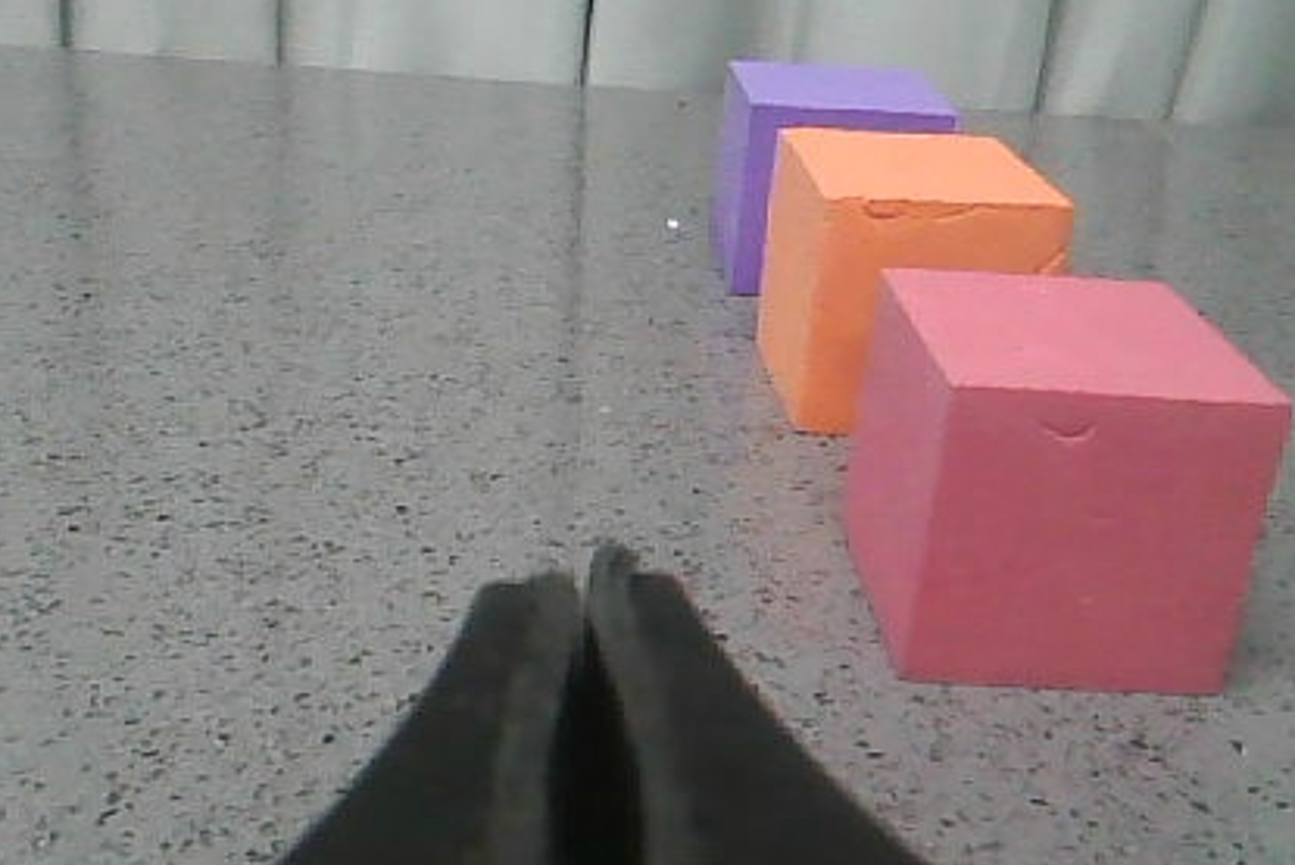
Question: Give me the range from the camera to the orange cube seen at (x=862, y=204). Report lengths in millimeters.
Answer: It's about 356 millimeters away.

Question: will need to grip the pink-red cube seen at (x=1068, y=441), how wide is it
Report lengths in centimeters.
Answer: It measures about 8.1 centimeters.

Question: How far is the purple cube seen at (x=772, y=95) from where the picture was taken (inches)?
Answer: It's 17.8 inches away.

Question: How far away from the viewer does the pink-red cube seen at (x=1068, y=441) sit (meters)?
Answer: 0.266 meters from the camera.

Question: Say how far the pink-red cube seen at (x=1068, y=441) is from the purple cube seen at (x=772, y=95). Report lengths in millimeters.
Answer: That's roughly 209 millimeters.

